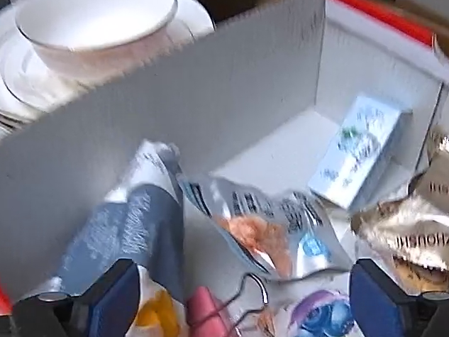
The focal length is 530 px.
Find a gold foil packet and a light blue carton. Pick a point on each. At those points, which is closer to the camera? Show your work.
Gold foil packet: at (436, 231), depth ~ 26.5 cm
Light blue carton: at (357, 152), depth ~ 31.7 cm
Comparison: 26.5 < 31.7
Closer to the camera: gold foil packet
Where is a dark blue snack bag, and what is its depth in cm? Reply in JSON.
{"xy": [128, 238], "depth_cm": 22.0}
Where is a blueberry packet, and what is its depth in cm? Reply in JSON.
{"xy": [323, 326], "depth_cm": 22.7}
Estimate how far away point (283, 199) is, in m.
0.307
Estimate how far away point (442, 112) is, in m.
0.325
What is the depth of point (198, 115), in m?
0.324
